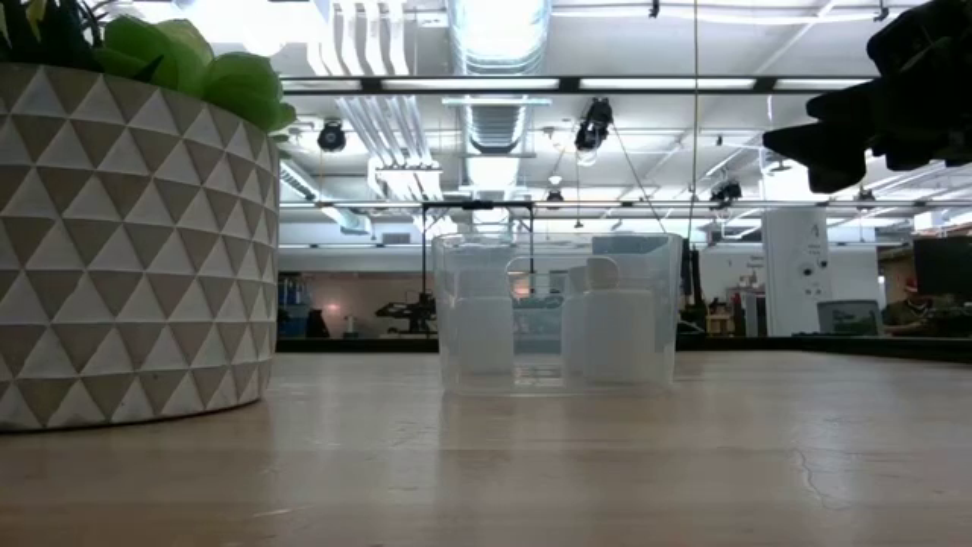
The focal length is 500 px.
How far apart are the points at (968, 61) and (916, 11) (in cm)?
4.9
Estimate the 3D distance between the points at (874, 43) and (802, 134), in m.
0.09
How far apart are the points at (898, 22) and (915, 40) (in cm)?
1.9
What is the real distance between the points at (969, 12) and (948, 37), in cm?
1.7
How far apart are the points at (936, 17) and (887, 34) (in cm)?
3.2
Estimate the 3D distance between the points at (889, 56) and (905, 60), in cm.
1.4
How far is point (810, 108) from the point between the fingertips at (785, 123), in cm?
2.9
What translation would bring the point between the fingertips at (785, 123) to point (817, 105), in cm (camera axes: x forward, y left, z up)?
-3.1, -0.3, 0.3
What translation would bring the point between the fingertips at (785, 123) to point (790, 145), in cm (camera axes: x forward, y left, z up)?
2.6, -1.9, -0.9
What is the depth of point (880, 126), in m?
0.33
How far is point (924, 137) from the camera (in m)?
0.32
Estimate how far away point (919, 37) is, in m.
0.36
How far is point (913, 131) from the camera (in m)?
0.32
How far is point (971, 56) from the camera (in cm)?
34.4
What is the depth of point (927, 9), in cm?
35.0
